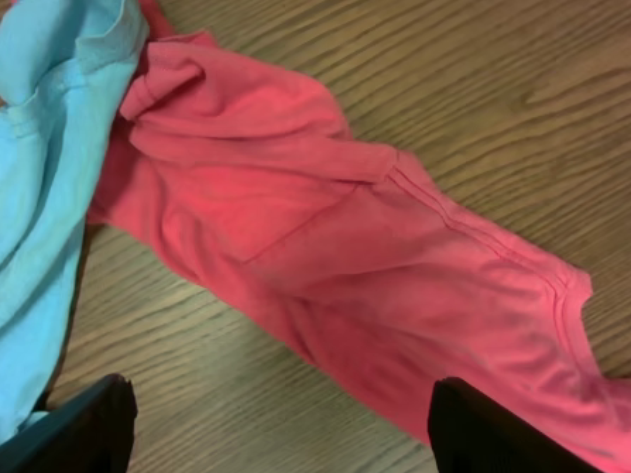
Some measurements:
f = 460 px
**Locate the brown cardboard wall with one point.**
Can't see any brown cardboard wall

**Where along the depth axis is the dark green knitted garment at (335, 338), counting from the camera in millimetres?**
No dark green knitted garment visible

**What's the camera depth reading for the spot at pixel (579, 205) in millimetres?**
322

